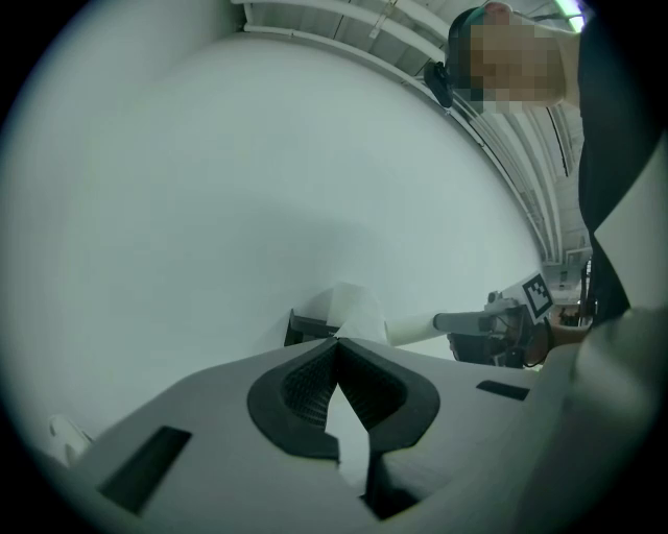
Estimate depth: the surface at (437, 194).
0.606 m.
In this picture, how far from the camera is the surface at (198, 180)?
0.305 m.
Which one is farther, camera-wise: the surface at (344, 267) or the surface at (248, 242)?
The surface at (344, 267).
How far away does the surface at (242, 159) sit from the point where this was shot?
0.349 m.
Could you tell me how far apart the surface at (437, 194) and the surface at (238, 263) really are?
0.813 m.
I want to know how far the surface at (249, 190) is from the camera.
0.352 m.
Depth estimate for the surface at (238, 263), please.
0.330 m.
